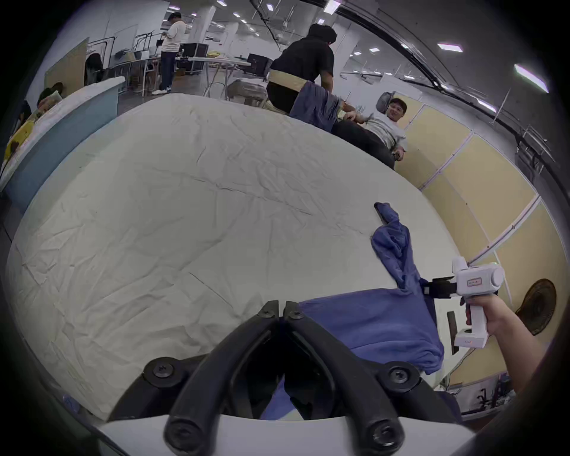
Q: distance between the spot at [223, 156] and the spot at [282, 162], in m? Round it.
0.16 m

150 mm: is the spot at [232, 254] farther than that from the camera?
yep

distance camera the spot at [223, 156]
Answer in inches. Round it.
15 in

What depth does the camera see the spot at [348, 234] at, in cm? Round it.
37 cm

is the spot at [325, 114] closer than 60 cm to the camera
nope

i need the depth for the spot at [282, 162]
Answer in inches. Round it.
18 in

